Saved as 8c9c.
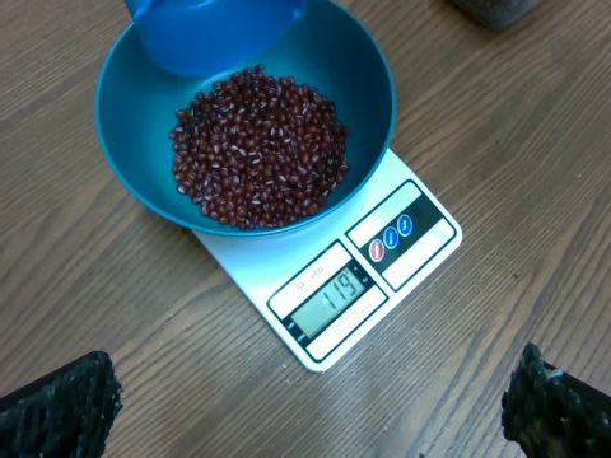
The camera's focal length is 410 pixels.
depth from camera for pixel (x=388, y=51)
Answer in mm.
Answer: 367 mm
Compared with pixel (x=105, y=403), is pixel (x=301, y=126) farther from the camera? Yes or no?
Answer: Yes
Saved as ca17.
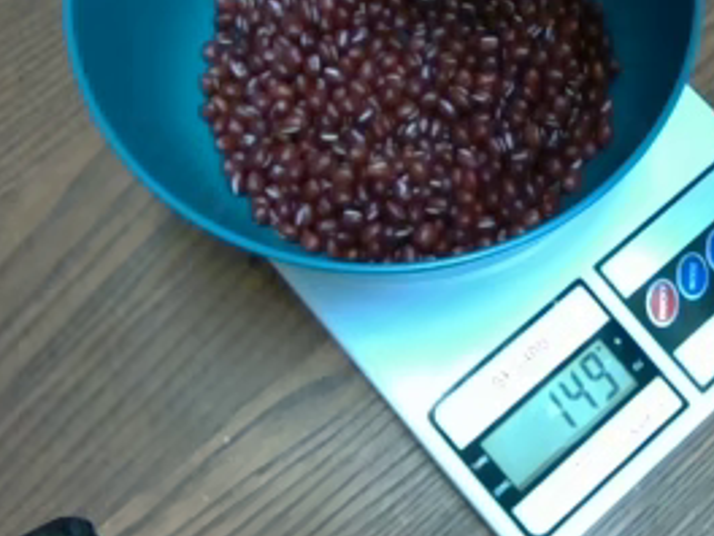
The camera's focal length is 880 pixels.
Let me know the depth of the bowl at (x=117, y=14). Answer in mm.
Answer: 262 mm
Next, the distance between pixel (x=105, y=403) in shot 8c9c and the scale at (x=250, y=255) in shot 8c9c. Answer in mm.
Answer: 200 mm
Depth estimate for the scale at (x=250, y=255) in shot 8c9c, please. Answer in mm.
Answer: 292 mm
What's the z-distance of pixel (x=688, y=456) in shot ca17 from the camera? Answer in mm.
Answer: 284 mm
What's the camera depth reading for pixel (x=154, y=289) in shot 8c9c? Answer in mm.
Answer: 301 mm
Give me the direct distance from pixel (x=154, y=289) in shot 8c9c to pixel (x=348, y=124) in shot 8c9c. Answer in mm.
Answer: 183 mm
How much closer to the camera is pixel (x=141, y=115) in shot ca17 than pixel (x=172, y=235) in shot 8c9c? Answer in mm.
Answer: 53 mm
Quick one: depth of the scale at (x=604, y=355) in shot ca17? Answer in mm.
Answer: 280 mm
